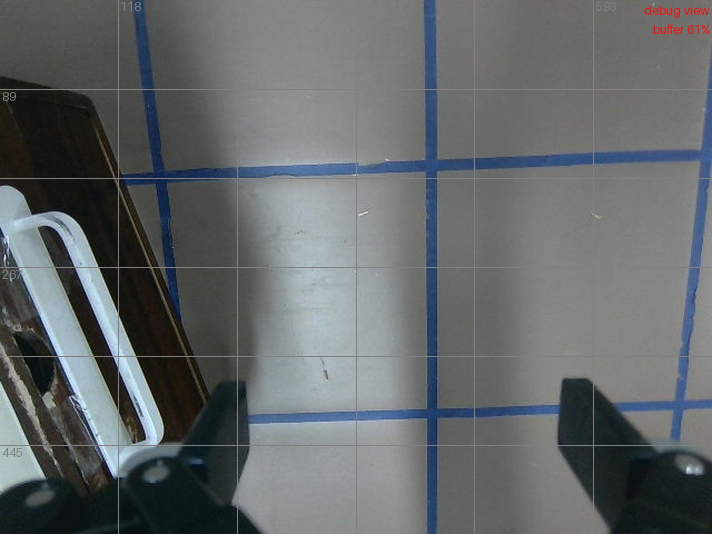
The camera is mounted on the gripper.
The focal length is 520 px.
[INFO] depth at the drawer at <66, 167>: 14.7 in.
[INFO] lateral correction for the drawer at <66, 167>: Left.
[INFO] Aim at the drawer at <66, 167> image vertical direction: Up.
